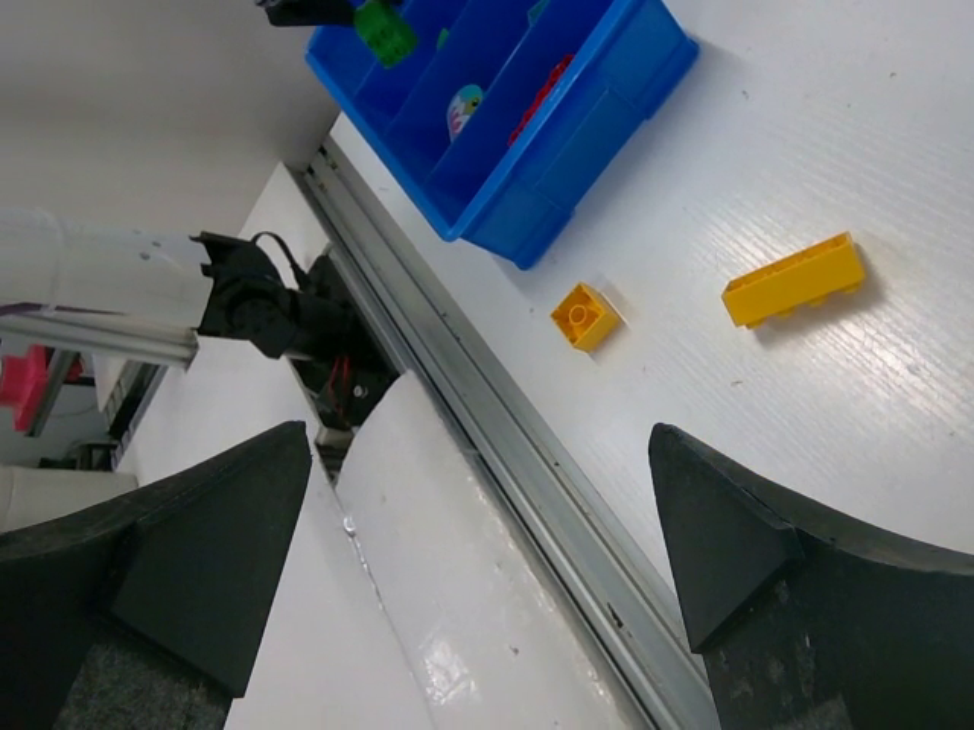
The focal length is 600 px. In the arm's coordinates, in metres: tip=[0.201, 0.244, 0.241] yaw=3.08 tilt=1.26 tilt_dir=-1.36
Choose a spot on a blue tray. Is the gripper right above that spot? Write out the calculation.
Blue tray: at (498, 196)
Where the gripper would land: (768, 490)
Gap right in the image ≈ -0.119 m
Gap up in the image ≈ 0.185 m
Image right, in the arm's axes = (cos(yaw), sin(yaw)) = (cos(3.08), sin(3.08)) = (-0.998, 0.062)
Image up, in the arm's axes = (-sin(yaw), cos(yaw)) = (-0.062, -0.998)
Move = gap right * image right + gap up * image up = -0.119 * (-0.998, 0.062) + 0.185 * (-0.062, -0.998) = (0.107, -0.192) m
Goal = tip + move = (0.201, 0.244) + (0.107, -0.192) = (0.308, 0.052) m
Distance to move = sqrt(0.107^2 + (-0.192)^2) = 0.220 m
Lined up (within 0.02 m)? 0.220 >= 0.02, so no
